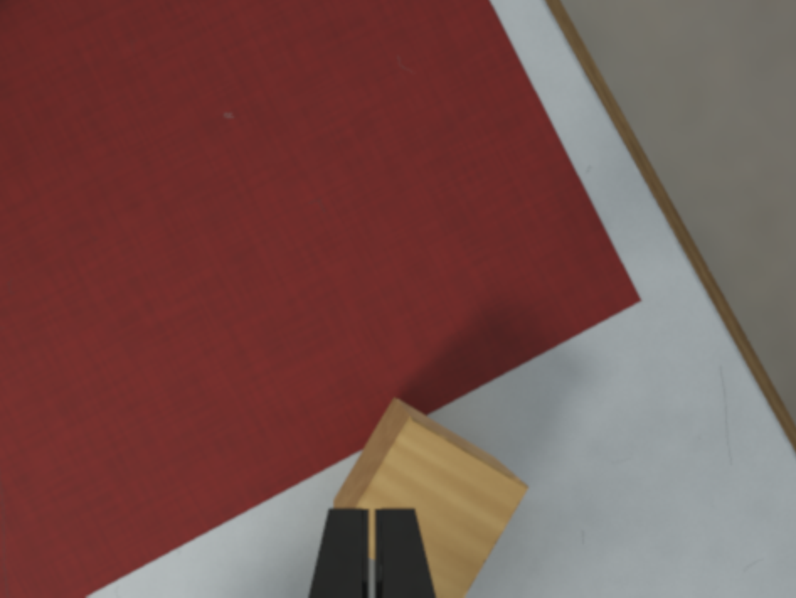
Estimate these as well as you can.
<question>How far off are the gripper fingertips from the cube at [440, 492]? Give it in centimetres. A rough figure will do.</question>
<answer>Distance from the claw tips to the cube at [440, 492] is estimated at 6 cm.</answer>
<question>How far off are the gripper fingertips from pixel [549, 477]? Give it in centimetres. A rough figure will do.</question>
<answer>Distance from the claw tips to pixel [549, 477] is estimated at 11 cm.</answer>
<question>How far off are the gripper fingertips from pixel [603, 521]? Give it in centimetres. A rough figure will do.</question>
<answer>Distance from the claw tips to pixel [603, 521] is estimated at 12 cm.</answer>
